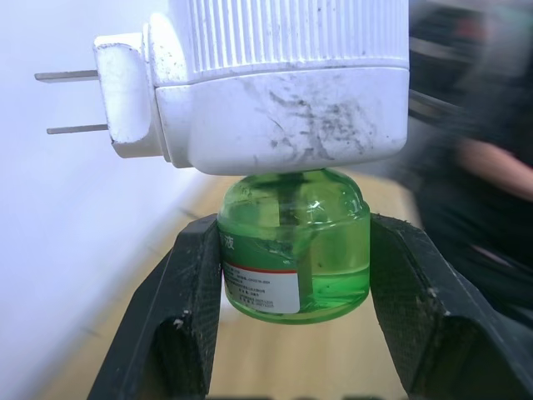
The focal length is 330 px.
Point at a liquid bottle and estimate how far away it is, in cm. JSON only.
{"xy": [293, 251], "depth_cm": 7.4}
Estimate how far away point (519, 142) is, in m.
0.787
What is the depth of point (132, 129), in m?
0.067
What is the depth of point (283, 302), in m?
0.078
